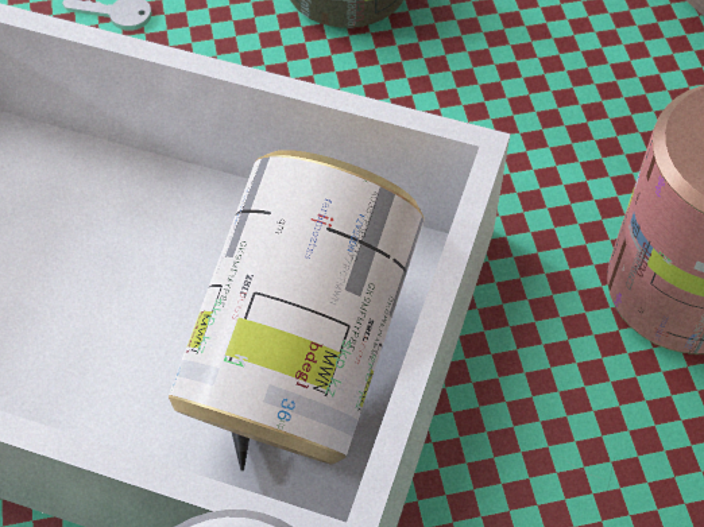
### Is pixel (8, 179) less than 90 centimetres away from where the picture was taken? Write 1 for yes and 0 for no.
1

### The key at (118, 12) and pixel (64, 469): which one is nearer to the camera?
pixel (64, 469)

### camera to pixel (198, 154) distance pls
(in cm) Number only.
57.0

